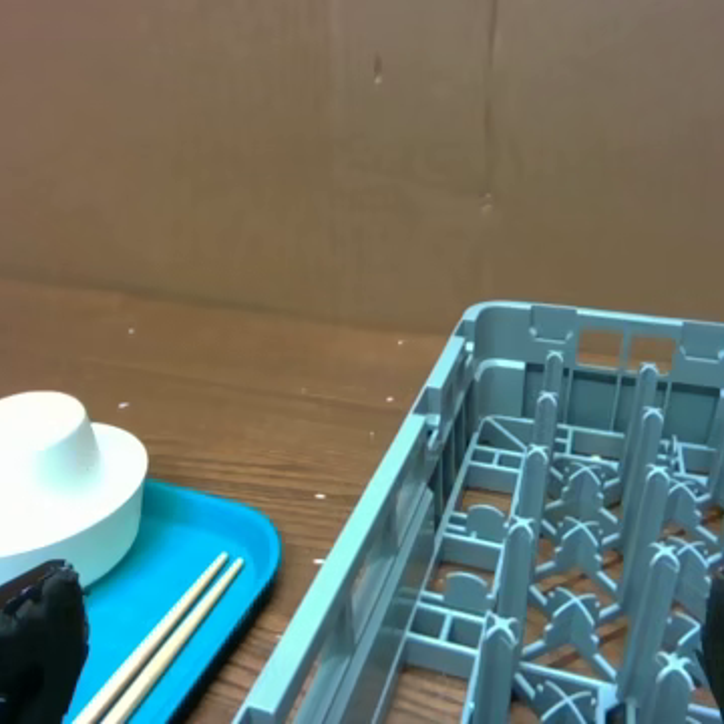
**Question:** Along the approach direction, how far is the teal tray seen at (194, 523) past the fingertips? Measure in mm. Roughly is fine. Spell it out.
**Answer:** Two hundred forty millimetres.

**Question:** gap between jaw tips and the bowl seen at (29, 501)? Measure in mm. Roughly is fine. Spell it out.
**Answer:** Two hundred eighty-eight millimetres.

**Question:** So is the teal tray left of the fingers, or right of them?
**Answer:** Left.

